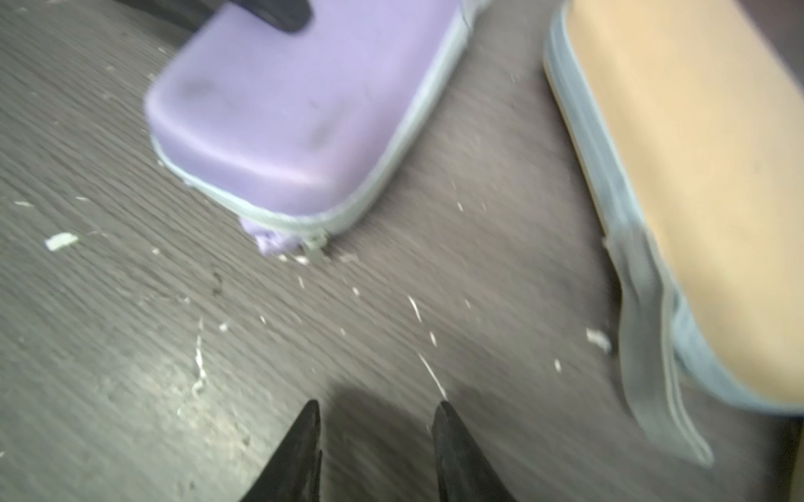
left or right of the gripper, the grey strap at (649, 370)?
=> Right
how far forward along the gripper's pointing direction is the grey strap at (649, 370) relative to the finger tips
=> 0.6 cm
